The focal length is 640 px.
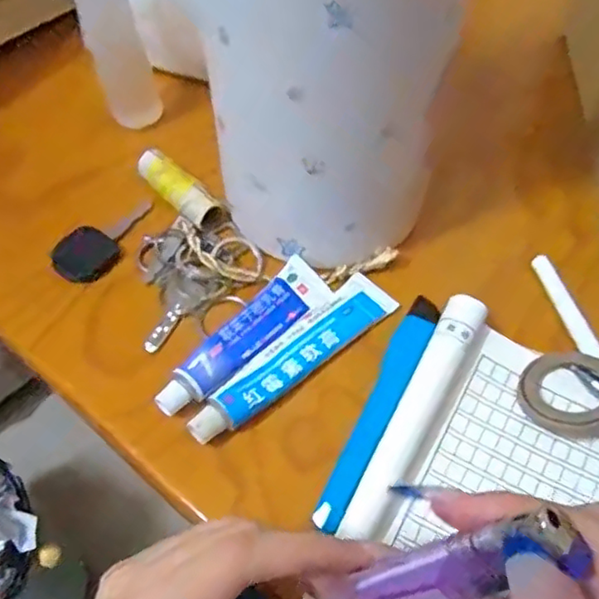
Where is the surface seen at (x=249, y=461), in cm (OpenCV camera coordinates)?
(-2.2, 7.3, 28.0)

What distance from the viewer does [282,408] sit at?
29.8 cm

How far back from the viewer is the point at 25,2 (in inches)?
16.53

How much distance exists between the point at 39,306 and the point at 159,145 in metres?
0.127

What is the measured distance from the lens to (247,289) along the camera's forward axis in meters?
0.336

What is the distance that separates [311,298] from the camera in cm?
32.6

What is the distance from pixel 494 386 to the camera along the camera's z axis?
29.8 centimetres

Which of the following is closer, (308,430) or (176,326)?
(308,430)

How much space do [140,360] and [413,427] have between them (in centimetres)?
13.7

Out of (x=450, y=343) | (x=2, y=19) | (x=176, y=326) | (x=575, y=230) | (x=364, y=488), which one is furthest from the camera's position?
(x=2, y=19)

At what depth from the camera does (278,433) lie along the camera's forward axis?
0.947 ft

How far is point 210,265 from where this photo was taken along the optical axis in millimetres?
330

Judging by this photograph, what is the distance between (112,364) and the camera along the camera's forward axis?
31.2 cm

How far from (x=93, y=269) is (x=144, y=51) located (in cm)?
13.5

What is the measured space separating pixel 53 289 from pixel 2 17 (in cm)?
18.6

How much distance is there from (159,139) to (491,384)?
0.798ft

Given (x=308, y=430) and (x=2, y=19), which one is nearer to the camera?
(x=308, y=430)

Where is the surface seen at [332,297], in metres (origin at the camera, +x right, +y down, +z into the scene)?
(0.017, 0.000, 0.327)

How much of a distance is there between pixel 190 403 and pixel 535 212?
8.43 inches

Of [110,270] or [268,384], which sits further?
[110,270]

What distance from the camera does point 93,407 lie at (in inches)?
11.84

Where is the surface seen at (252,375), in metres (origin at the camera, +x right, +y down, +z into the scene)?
(-0.022, 0.036, 0.293)

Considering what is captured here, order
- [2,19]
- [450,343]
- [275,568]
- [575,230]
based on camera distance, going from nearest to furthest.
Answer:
[275,568] < [450,343] < [575,230] < [2,19]
